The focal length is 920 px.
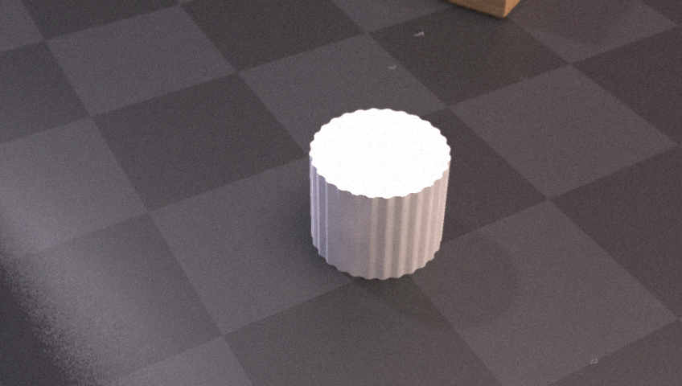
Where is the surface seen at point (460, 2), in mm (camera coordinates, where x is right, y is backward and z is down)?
(42, -322, -67)

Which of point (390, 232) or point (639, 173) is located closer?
point (390, 232)

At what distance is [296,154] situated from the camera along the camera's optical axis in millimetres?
263

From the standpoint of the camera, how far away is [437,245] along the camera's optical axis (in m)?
0.233

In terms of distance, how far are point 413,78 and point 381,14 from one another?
0.039m

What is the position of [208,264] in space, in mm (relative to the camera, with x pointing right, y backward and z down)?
(-33, -230, 18)

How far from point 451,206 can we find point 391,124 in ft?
0.105

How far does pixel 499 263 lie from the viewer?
0.231 metres

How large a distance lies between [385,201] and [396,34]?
116mm

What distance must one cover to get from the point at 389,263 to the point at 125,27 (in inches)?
5.63

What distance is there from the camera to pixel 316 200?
224 mm

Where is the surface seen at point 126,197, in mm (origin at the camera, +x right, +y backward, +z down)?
(-58, -249, 1)

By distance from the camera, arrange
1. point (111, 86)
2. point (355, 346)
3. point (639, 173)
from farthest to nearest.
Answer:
point (111, 86), point (639, 173), point (355, 346)

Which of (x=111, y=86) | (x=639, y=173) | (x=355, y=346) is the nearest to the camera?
(x=355, y=346)

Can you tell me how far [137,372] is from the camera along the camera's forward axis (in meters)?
0.206

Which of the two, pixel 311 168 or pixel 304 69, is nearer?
pixel 311 168

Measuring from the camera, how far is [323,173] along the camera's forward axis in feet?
0.706

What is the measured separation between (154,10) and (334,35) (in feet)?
0.212

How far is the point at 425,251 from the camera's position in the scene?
0.227m

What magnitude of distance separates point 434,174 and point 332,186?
24mm

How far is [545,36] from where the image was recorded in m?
0.310

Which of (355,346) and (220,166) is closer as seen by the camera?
(355,346)

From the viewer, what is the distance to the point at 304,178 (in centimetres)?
25.5
